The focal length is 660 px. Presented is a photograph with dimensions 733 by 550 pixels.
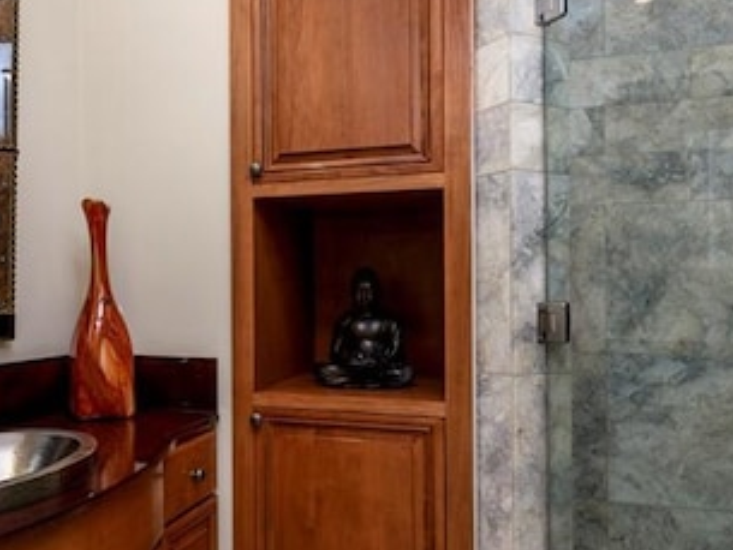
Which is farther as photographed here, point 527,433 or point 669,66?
point 669,66

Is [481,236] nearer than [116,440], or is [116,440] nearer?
[116,440]

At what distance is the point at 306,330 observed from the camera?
195 cm

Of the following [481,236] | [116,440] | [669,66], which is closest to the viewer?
[116,440]

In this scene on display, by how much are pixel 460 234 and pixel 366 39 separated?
1.67 ft

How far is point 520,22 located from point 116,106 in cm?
103

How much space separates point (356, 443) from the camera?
5.10 feet

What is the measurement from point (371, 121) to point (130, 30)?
72 centimetres

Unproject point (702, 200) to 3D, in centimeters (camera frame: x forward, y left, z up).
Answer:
(193, -88, 20)

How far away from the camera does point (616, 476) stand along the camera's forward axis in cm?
194

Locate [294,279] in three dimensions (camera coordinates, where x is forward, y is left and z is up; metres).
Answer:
(1.87, 0.22, -0.01)

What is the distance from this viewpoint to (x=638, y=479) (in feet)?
6.52

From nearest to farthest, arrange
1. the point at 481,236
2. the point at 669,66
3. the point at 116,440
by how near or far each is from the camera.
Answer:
the point at 116,440
the point at 481,236
the point at 669,66

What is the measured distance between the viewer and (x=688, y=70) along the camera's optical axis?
1.96 metres

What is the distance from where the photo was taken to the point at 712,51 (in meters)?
1.93

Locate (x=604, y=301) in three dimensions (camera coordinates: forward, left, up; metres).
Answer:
(1.81, -0.59, -0.07)

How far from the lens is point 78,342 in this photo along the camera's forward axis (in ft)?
4.93

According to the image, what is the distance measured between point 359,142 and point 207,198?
0.41 m

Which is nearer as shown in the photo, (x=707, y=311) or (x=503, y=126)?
(x=503, y=126)

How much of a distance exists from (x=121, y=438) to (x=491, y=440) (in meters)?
0.80

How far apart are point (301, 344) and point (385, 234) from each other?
403mm

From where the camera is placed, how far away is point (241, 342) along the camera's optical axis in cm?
161

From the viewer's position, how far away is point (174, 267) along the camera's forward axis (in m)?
1.67
